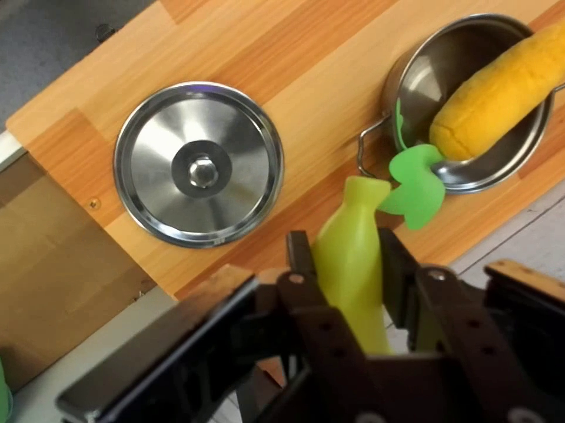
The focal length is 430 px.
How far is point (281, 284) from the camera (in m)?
0.126
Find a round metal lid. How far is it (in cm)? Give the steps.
Position in the image: (198, 160)
Edge pixels: (114, 165), (283, 165)
Size in the image = 283 − 114 = 169 px
Physical size ≈ 9.7 cm
Depth = focal length × physical size / size in the image = 430 × 9.7 / 169 = 24.7 cm
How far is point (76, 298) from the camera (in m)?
0.368
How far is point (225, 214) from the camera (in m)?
0.264
